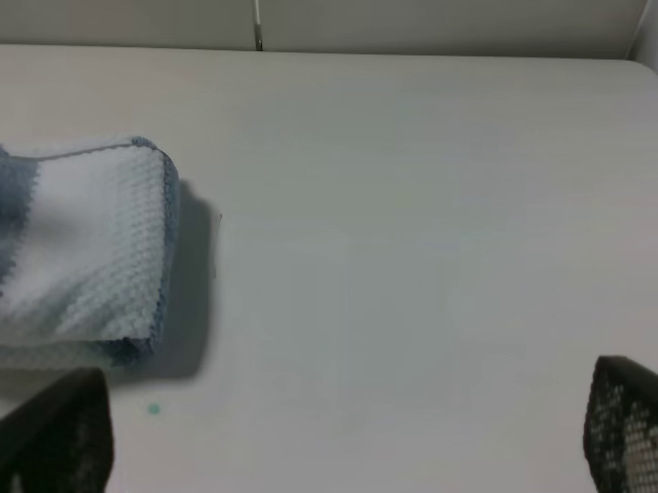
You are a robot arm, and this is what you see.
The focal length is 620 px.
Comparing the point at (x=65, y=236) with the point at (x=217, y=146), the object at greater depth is the point at (x=217, y=146).
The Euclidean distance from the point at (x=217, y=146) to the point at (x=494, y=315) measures 292 millimeters.
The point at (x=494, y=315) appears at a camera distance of 449 millimeters.
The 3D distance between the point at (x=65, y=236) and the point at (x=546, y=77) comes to 500 millimeters.
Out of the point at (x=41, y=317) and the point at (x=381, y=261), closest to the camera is the point at (x=41, y=317).
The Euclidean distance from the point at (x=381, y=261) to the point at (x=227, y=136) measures 206 millimeters.
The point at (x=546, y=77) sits 655 millimeters from the camera.
